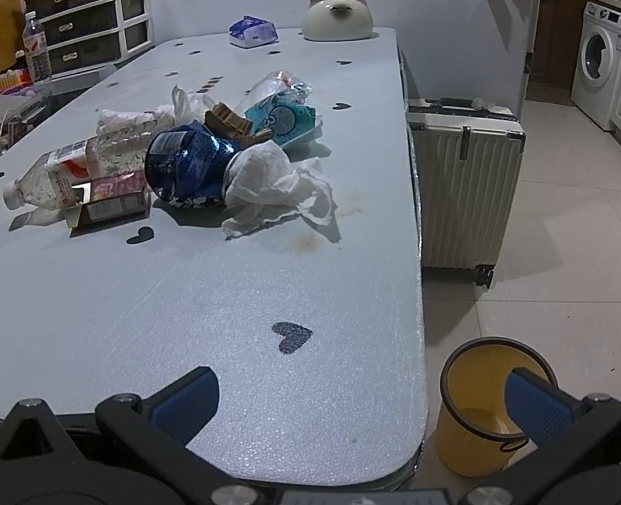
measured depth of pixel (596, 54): 89 in.
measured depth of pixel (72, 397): 10 in.
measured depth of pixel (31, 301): 13 in.
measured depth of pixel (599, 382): 39 in.
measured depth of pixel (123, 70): 38 in.
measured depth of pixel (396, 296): 12 in.
